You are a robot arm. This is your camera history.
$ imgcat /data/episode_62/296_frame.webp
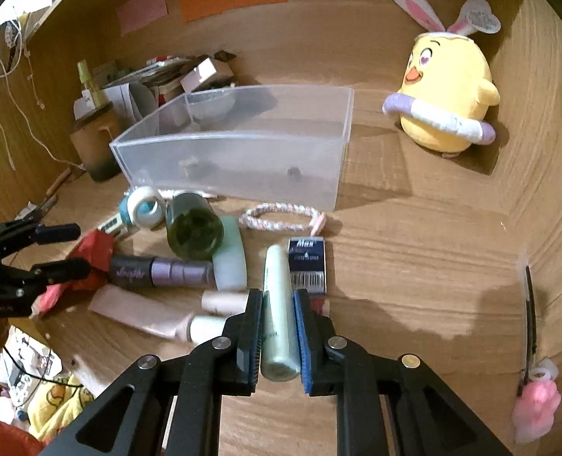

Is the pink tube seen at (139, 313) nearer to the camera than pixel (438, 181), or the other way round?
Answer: The pink tube seen at (139, 313)
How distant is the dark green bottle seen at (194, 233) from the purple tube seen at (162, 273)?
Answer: 3.8 centimetres
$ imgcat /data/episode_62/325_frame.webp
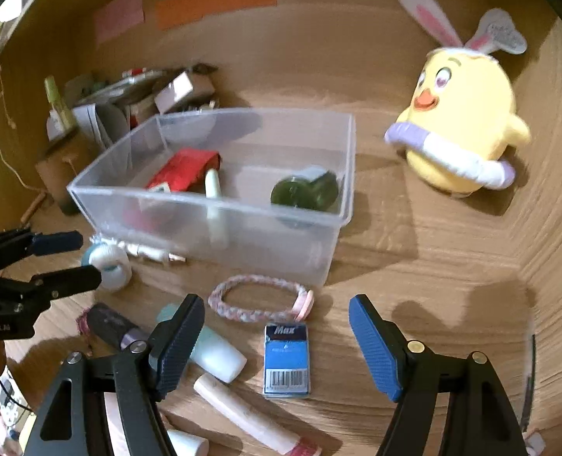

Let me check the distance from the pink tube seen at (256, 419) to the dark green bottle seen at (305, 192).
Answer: 15.1 centimetres
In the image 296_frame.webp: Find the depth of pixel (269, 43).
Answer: 33.2 centimetres
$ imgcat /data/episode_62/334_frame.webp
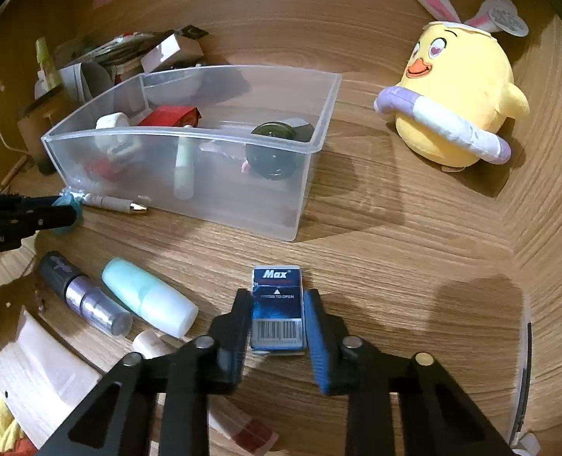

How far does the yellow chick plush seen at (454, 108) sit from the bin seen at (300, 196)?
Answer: 17.0 centimetres
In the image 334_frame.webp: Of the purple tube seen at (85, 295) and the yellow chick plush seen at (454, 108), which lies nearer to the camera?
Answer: The purple tube
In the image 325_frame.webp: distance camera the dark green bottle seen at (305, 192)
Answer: 17.2 centimetres
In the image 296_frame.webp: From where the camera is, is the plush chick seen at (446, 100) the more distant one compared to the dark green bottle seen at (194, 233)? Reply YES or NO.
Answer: YES
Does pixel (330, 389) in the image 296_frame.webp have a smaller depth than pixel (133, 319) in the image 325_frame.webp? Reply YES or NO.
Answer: YES
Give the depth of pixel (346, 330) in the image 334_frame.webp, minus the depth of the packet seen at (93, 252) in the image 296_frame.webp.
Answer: -7.5 centimetres
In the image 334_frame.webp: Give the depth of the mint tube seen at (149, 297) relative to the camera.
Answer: 11.1 centimetres
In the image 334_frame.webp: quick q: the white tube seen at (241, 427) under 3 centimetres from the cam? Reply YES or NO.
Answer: NO
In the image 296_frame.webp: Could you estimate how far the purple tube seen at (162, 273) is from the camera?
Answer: 15.7 centimetres
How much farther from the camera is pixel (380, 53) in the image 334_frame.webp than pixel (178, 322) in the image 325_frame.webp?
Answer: 17.0 centimetres
